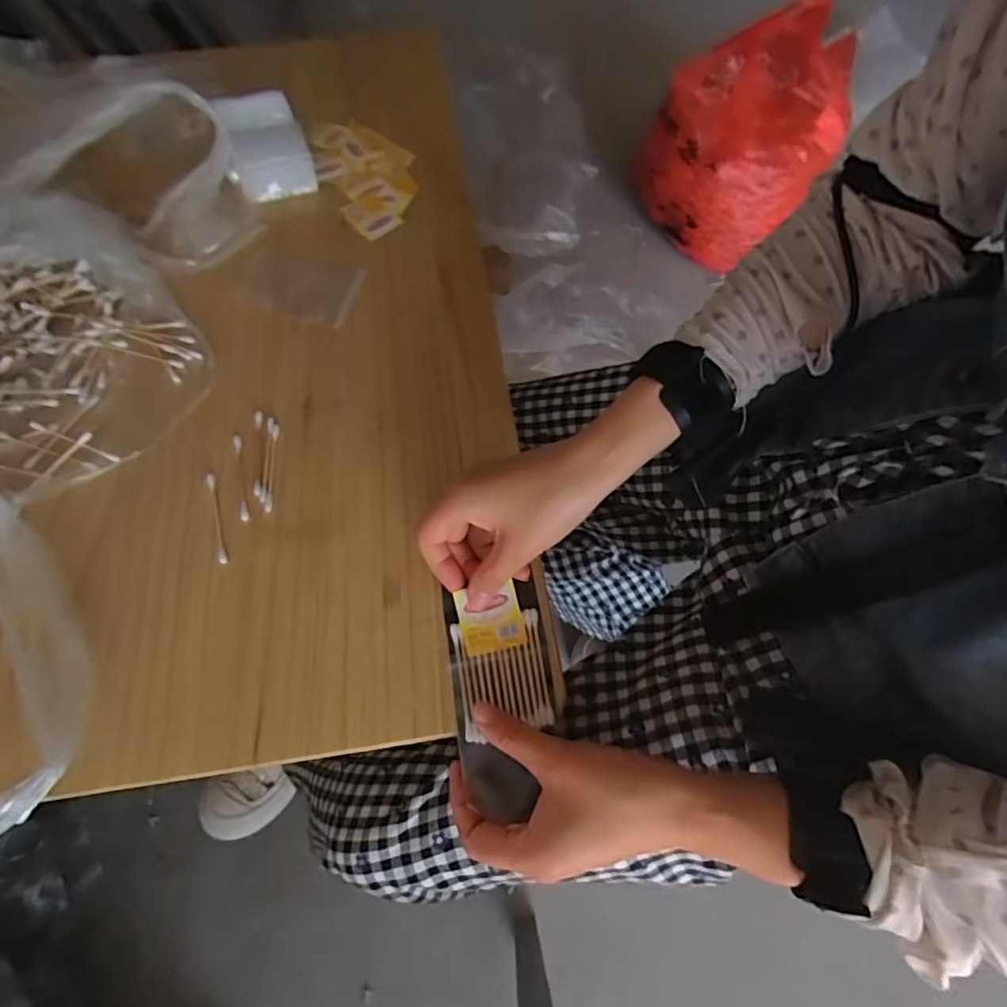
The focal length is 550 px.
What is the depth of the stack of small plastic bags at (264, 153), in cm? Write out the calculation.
Edge pixels: (250, 93), (281, 199)
Real size ≈ 10.4 cm
Apparent size = √((281 - 250)² + (199 - 93)²) = 110 px
Depth = focal length × real size / apparent size = 550 × 10.4 / 110 = 52.0 cm
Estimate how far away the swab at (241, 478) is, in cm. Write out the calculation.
Edge pixels: (237, 434), (246, 523)
Real size ≈ 6.4 cm
Apparent size = √((246 - 237)² + (523 - 434)²) = 89 px
Depth = focal length × real size / apparent size = 550 × 6.4 / 89 = 39.6 cm
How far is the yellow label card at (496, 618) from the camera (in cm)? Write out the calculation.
Edge pixels: (462, 589), (476, 656)
Real size ≈ 4.3 cm
Apparent size = √((476 - 462)² + (656 - 589)²) = 68 px
Depth = focal length × real size / apparent size = 550 × 4.3 / 68 = 34.8 cm
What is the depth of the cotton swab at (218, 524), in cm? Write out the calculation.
Edge pixels: (210, 472), (224, 564)
Real size ≈ 6.5 cm
Apparent size = √((224 - 210)² + (564 - 472)²) = 93 px
Depth = focal length × real size / apparent size = 550 × 6.5 / 93 = 38.4 cm
